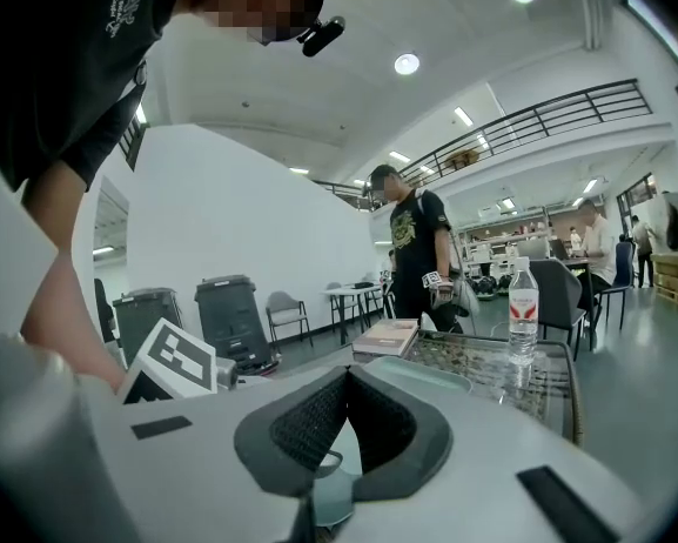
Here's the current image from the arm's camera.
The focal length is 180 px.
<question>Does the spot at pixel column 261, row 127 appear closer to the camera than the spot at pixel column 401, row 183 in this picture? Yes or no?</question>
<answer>no</answer>
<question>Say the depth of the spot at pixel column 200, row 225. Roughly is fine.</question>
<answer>1.9 m</answer>
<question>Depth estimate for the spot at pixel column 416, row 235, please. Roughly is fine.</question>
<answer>1.0 m</answer>
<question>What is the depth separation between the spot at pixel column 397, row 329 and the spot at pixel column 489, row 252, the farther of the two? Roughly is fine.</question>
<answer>2.5 m</answer>
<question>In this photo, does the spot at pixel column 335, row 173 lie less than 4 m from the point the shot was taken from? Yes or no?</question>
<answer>no</answer>
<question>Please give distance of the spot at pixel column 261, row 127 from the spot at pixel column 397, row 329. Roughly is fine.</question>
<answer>6.3 m</answer>
